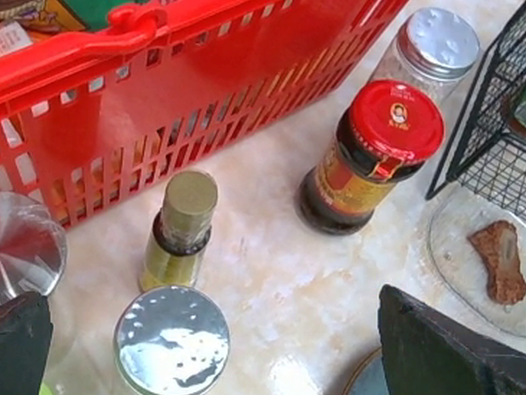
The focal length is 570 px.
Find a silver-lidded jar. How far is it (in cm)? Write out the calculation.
Position in the image: (173, 330)
Edge pixels: (116, 355), (228, 355)
Span in the image = 228 − 116 = 112 px
Actual span ≈ 5.5 cm
Depth = focal length × actual span ÷ span in the image = 570 × 5.5 ÷ 112 = 28.0 cm
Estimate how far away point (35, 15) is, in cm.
39.5
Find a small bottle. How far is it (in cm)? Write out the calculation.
Position in the image: (179, 237)
Edge pixels: (153, 226), (208, 241)
Span in the image = √((208 − 153)² + (241 − 226)²) = 57 px
Actual span ≈ 3.4 cm
Depth = focal length × actual span ÷ span in the image = 570 × 3.4 ÷ 57 = 34.0 cm
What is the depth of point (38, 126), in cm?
28.1
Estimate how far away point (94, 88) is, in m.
0.284
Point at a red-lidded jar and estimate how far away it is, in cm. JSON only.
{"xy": [391, 130], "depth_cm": 37.3}
